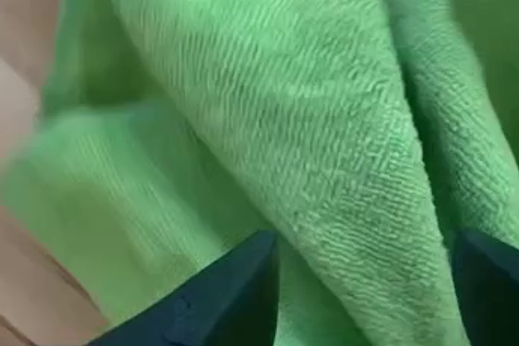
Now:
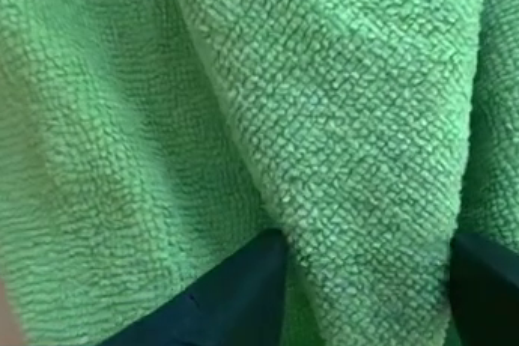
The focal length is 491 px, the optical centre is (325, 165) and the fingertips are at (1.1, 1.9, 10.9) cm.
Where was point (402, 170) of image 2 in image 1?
[366, 179]
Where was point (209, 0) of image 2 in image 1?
[206, 115]
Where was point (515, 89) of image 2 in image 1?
[441, 92]
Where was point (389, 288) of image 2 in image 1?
[391, 267]
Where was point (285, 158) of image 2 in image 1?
[285, 200]
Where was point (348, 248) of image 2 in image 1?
[352, 250]
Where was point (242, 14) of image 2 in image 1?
[228, 115]
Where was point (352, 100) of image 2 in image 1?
[316, 143]
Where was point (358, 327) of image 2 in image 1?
[381, 308]
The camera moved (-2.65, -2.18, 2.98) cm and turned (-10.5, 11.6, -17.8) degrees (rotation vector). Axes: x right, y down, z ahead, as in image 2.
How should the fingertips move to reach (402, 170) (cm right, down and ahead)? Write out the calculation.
Same point in image 1: (366, 179)
Lens distortion: small
Without the rotation = (366, 179) rotated by (10.5, -11.6, 17.8) degrees = (275, 86)
Disparity in x = 275 - 402 = -127 px
Pixels from centre = 275 - 325 = -50 px
Depth = (focal length · move right - pixels from centre · move ahead) / disparity = (491 · (-2.65) - (-50) · 2.98) / (-127) = (-1301.15 - (-149)) / (-127) = -1152.15 / (-127) = 9.1 cm
Right of the camera = (x - centre x) · depth / focal length = (402 - 325) · 9.1 / 491 = 1.4 cm
Down from the camera = (y - centre y) · depth / focal length = (170 - 165) · 9.1 / 491 = 0.1 cm
From the fingertips = (right, down, depth) - fingertips = (1.4, 0.1, 9.1) - (1.1, 1.9, 10.9) = (0.3, -1.8, -1.8) cm
Is that point where the fingertips would close? no
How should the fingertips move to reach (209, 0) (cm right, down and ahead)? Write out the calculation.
Same point in image 1: (206, 115)
Lens distortion: small
Without the rotation = (206, 115) rotated by (10.5, -11.6, 17.8) degrees = (126, -40)
Disparity in x = 126 - 209 = -83 px
Pixels from centre = 126 - 325 = -199 px
Depth = (focal length · move right - pixels from centre · move ahead) / disparity = (491 · (-2.65) - (-199) · 2.98) / (-83) = (-1301.15 - (-593.02)) / (-83) = -708.13 / (-83) = 8.5 cm
Right of the camera = (x - centre x) · depth / focal length = (209 - 325) · 8.5 / 491 = -2.0 cm
Down from the camera = (y - centre y) · depth / focal length = (0 - 165) · 8.5 / 491 = -2.9 cm
From the fingertips = (right, down, depth) - fingertips = (-2.0, -2.9, 8.5) - (1.1, 1.9, 10.9) = (-3.1, -4.8, -2.4) cm
Is that point where the fingertips would close? no
